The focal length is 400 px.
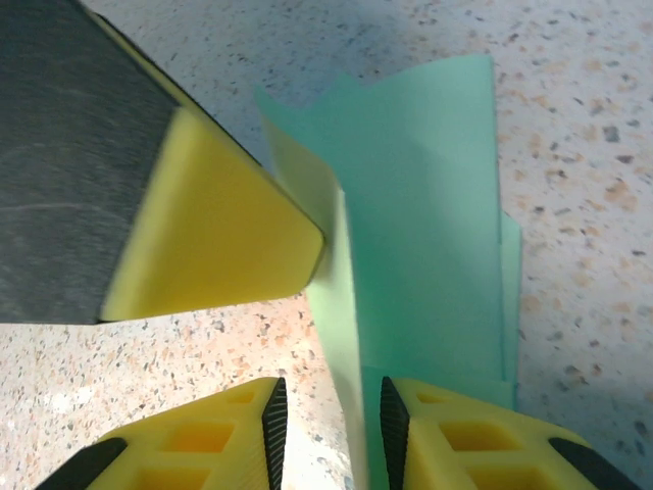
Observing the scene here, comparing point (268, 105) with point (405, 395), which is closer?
point (405, 395)

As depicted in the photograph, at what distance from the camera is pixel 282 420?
0.088 m

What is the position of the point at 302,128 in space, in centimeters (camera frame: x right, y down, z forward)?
(-1.0, -4.8, 15.8)

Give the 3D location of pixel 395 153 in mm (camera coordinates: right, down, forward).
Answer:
(22, -31, 132)

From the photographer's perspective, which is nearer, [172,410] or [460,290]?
[172,410]

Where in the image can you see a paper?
(342,306)

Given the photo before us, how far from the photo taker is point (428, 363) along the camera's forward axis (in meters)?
0.106

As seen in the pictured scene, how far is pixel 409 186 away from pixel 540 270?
0.045 m

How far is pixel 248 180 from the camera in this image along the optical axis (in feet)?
0.222

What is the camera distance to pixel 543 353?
0.306ft

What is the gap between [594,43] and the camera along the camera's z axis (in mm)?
109

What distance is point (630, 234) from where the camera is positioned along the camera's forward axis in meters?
0.092

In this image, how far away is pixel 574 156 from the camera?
4.04 inches

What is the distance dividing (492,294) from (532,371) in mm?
20

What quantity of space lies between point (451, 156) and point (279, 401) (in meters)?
0.085

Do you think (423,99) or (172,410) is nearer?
(172,410)

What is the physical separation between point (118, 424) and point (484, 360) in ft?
0.477

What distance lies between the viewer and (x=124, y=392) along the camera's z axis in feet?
0.542
